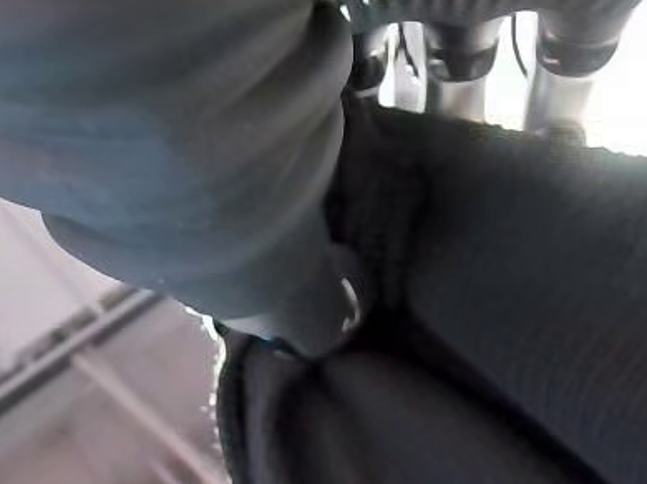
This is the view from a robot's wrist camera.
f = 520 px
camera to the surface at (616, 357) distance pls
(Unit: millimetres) ~61 millimetres
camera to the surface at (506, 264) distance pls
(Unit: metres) ~0.076 metres
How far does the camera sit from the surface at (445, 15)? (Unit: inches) ~3.7 inches
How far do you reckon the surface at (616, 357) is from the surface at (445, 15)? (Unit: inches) ~2.5 inches
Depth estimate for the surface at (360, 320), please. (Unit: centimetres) ~9.3 centimetres
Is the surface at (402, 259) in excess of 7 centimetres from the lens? yes
